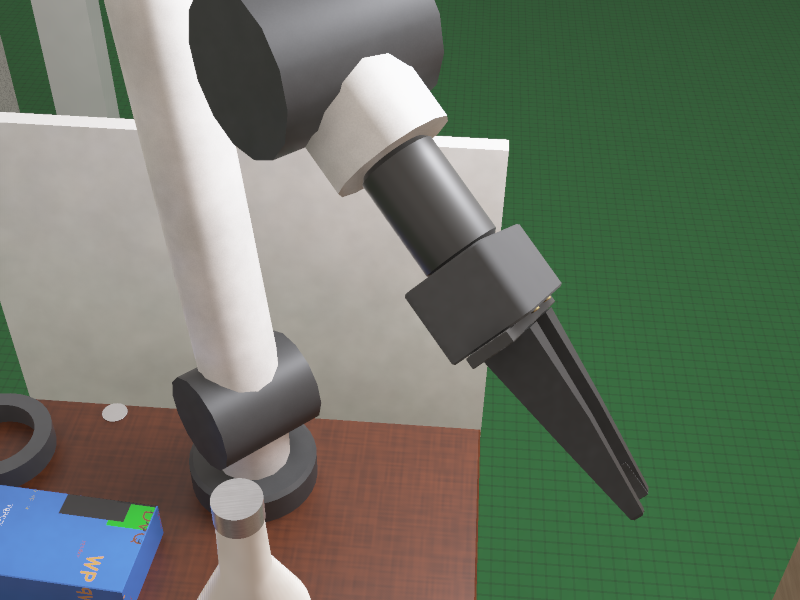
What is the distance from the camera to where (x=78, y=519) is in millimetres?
885

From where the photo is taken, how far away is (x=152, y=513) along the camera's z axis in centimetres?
89.1

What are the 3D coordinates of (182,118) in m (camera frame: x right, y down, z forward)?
(-0.156, -0.130, 0.733)

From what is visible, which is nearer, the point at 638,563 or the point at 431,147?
the point at 431,147

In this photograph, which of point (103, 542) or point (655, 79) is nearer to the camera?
point (103, 542)

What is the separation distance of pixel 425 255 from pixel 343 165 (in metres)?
0.060

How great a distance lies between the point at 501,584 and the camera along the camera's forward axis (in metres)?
1.807

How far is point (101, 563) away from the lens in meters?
0.851

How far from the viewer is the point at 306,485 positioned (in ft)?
3.086

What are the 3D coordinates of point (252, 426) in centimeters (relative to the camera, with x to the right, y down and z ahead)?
(-12.5, 10.7, 86.5)

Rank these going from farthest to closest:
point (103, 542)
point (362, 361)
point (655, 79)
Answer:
point (655, 79), point (362, 361), point (103, 542)

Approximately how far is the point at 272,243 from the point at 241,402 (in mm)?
289

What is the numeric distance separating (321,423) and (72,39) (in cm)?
178.4

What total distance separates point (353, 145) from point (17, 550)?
55.0 cm

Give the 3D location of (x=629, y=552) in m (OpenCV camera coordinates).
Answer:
(0.418, 0.459, 1.863)

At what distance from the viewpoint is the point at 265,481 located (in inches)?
36.50

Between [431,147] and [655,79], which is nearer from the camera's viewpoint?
[431,147]

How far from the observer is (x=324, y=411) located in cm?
127.3

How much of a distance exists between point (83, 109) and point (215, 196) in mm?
1994

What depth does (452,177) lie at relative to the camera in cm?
51.2

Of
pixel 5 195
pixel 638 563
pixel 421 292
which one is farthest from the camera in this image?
pixel 638 563

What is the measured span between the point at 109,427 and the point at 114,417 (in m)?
0.012

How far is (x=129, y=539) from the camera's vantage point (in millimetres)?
870
